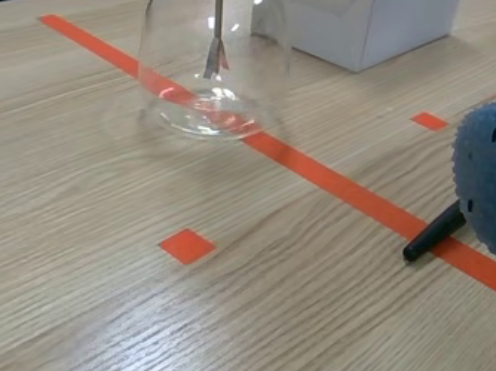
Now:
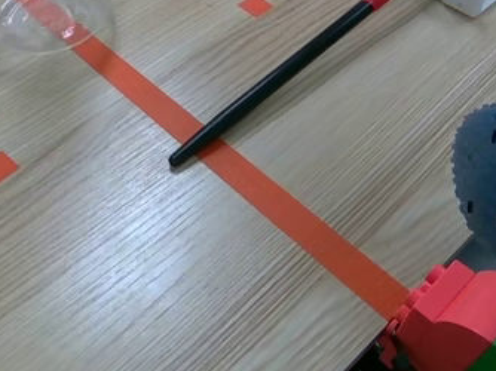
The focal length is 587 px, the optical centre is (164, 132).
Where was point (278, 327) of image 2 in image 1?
out of view
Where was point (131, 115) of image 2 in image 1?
[334, 205]
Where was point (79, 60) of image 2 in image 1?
[254, 150]
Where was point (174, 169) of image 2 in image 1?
[411, 264]
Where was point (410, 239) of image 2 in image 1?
out of view
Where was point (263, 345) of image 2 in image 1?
out of view
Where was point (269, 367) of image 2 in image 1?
out of view
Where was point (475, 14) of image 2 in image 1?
out of view
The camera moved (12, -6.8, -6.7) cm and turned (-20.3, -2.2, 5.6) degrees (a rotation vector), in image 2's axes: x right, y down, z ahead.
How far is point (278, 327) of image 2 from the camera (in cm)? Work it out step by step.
In image 1: out of view, so can't triangulate
Estimated depth: about 27.3 cm
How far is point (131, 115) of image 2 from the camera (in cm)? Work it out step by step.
In image 1: (334, 205)
Lens distortion: small
Corrected for the turn = (334, 205) rotated by (20.3, 2.2, -5.6) degrees = (360, -25)
Disparity in x = 360 - 131 = 229 px
Pixels from centre = 360 - 164 = 196 px
Depth = (focal length * move right - pixels from centre * move ahead) / disparity = (587 * 12 - 196 * (-6.7)) / 229 = (7044 - (-1313.2)) / 229 = 8357.2 / 229 = 36.5 cm
